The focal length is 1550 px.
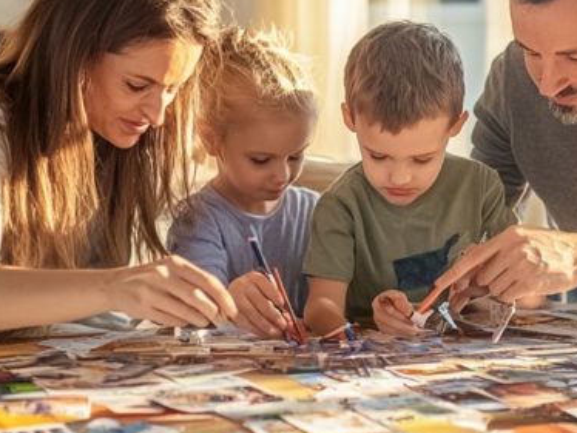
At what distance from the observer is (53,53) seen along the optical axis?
186cm

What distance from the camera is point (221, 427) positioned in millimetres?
1276

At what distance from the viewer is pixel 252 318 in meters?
1.74

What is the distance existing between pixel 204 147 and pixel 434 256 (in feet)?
1.24

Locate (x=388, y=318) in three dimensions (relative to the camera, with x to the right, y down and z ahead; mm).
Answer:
(114, 117, 1775)

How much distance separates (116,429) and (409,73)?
74 cm

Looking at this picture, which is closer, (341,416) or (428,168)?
(341,416)

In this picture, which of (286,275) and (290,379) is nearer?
(290,379)

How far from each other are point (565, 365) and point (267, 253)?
2.15ft

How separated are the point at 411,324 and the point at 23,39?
23.8 inches

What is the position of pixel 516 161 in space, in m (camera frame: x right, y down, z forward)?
(0.34, -0.08, 2.30)

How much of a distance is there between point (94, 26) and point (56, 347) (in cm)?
40

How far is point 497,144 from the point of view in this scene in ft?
7.62

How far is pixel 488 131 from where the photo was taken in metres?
2.33

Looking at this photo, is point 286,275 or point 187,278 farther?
point 286,275

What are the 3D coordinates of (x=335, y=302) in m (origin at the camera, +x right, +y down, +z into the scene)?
(0.06, 0.11, 1.90)

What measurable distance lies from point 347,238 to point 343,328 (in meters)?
0.21

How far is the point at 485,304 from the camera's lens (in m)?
1.85

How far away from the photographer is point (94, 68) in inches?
73.1

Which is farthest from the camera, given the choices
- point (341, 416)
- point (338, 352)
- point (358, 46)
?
point (358, 46)

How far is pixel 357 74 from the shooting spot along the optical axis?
6.23 feet

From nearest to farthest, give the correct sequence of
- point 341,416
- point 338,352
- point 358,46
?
point 341,416 < point 338,352 < point 358,46

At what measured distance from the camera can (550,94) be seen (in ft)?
6.67
